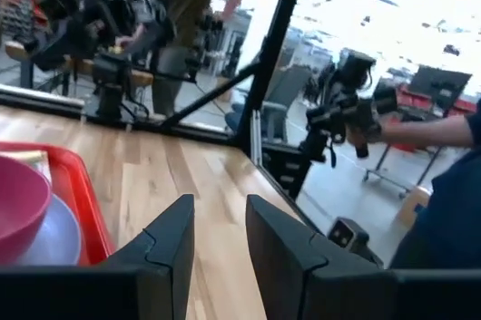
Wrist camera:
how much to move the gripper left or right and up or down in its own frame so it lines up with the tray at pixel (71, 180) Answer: left: 20.4 cm, down: 12.9 cm
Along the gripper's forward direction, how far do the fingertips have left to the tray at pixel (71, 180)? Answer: 31.5 cm
